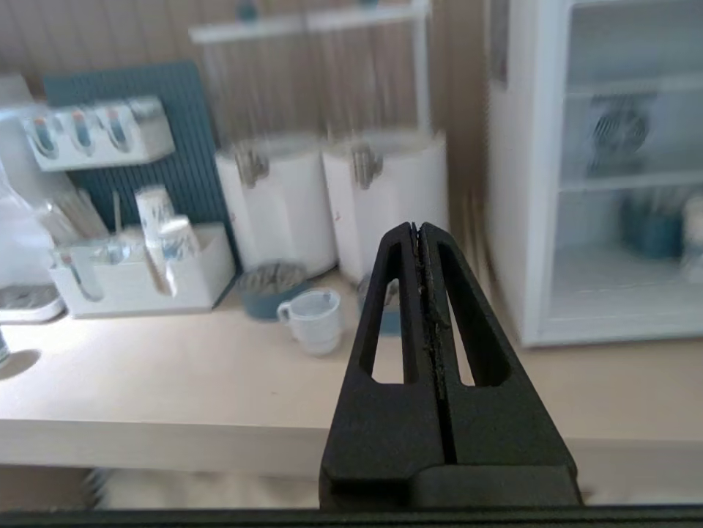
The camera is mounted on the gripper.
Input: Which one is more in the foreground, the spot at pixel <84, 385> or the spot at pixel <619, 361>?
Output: spot at pixel <619, 361>
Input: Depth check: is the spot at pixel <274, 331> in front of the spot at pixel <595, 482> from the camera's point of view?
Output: nope
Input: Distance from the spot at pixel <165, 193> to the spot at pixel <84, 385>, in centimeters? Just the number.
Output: 34.7
